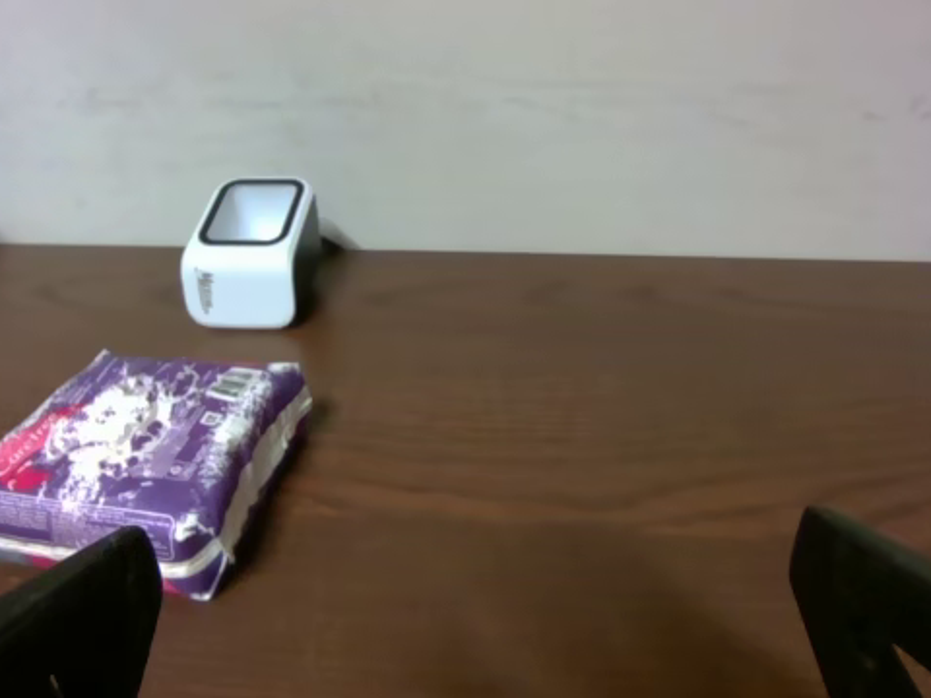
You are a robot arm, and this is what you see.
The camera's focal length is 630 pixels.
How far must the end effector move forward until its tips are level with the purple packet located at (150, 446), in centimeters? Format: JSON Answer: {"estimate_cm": 16.6}
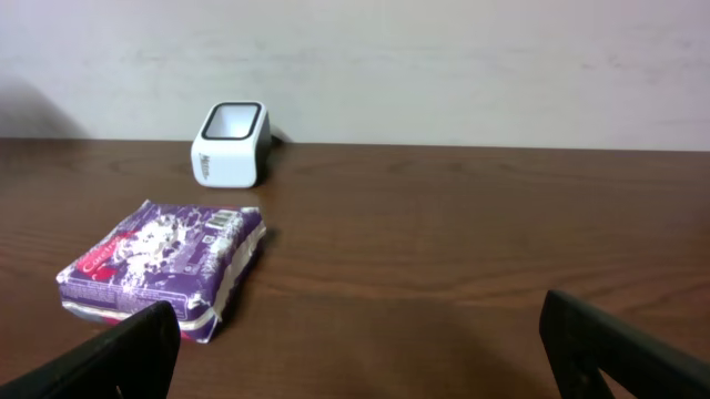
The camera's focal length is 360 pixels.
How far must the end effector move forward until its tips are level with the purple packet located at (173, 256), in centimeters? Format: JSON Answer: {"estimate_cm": 16.4}
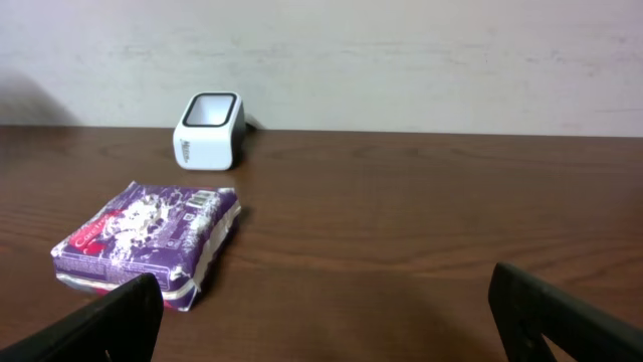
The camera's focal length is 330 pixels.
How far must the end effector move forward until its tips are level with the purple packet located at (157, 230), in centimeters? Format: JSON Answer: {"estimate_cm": 16.7}
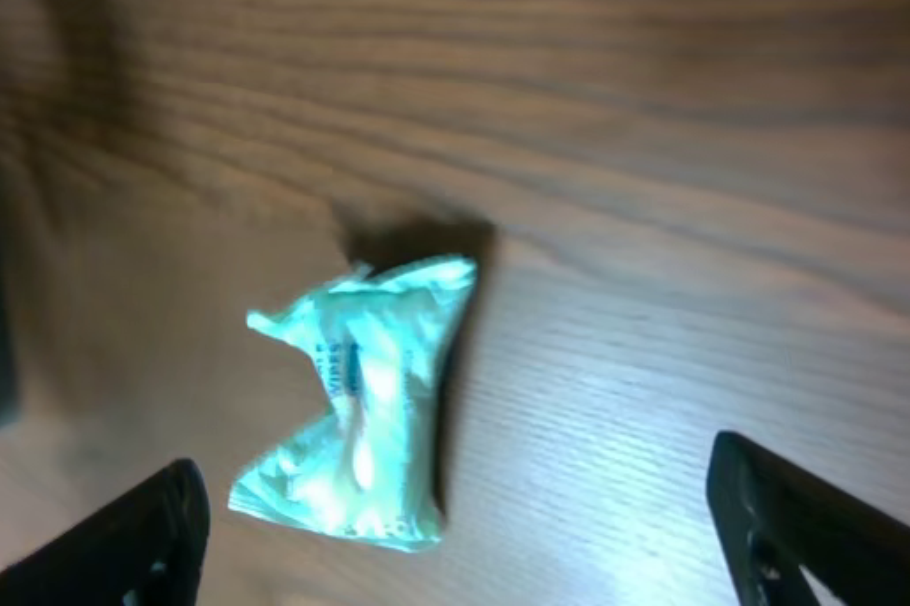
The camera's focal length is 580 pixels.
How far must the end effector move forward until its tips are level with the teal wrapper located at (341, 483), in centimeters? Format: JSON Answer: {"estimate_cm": 9.0}
